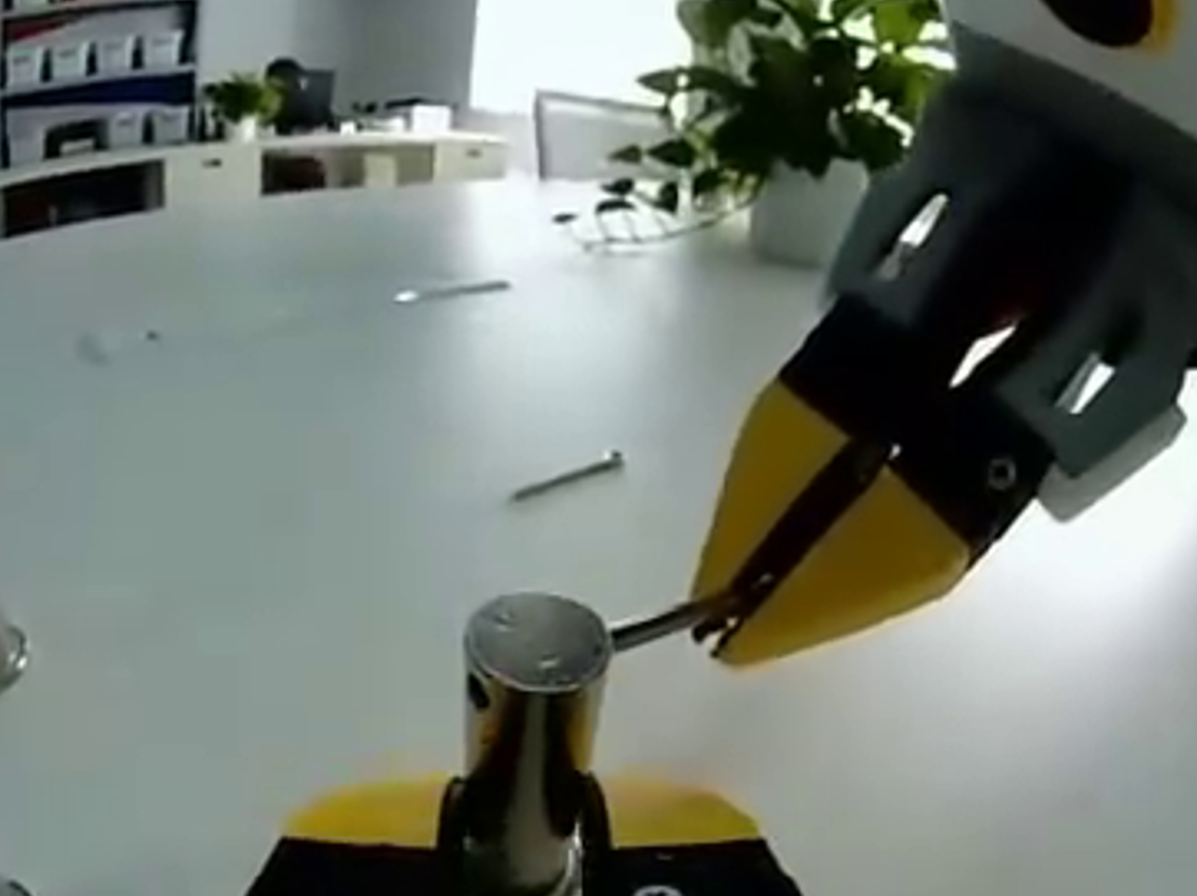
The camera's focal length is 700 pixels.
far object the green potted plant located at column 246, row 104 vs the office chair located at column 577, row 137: The green potted plant.
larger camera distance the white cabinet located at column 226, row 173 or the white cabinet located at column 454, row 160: The white cabinet located at column 454, row 160.
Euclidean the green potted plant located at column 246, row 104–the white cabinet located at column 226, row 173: 568 millimetres.
